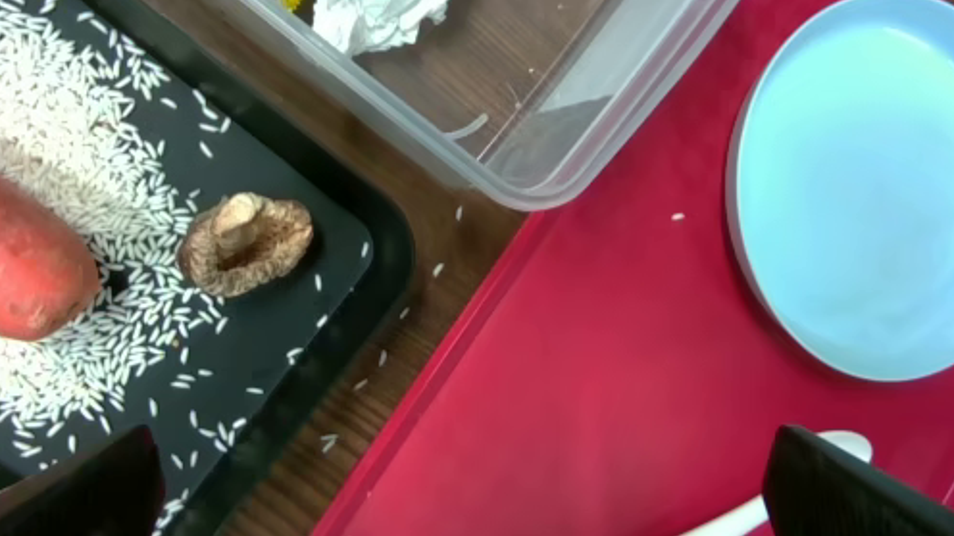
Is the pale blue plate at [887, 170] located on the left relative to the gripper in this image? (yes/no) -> No.
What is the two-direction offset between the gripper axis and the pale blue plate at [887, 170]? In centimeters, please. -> Right: 21.4 cm, down: 3.5 cm.
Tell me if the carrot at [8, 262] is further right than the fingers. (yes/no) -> No.
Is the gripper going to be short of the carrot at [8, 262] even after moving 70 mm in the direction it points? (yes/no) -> Yes.
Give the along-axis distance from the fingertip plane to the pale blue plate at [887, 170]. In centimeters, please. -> 22.8 cm.
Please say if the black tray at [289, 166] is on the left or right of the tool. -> Left.
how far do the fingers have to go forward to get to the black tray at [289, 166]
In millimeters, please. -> 160 mm.
